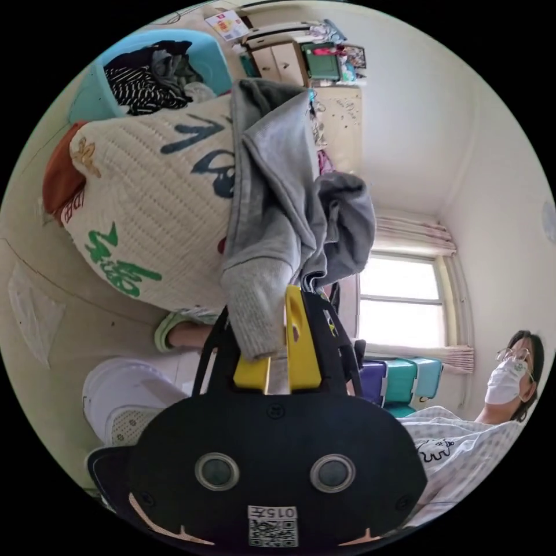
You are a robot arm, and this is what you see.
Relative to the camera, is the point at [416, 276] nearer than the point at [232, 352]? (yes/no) no
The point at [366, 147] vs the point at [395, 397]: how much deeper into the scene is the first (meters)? 0.58 meters
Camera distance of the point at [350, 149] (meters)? 1.67 meters
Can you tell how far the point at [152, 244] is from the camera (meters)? 0.12 meters
